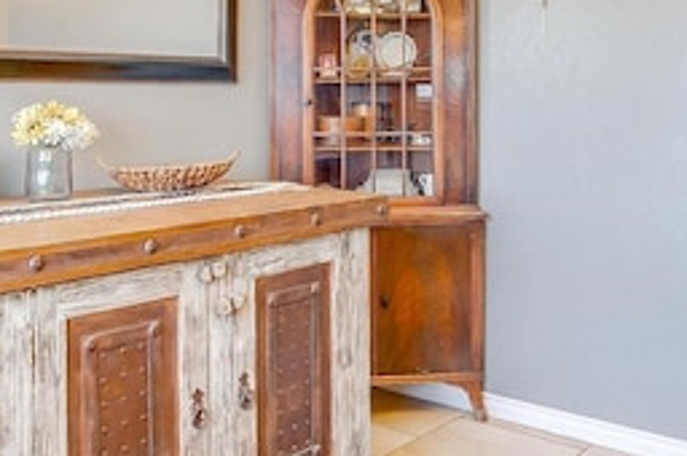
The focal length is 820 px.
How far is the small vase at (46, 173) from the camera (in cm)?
231.2
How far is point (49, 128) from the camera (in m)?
2.29
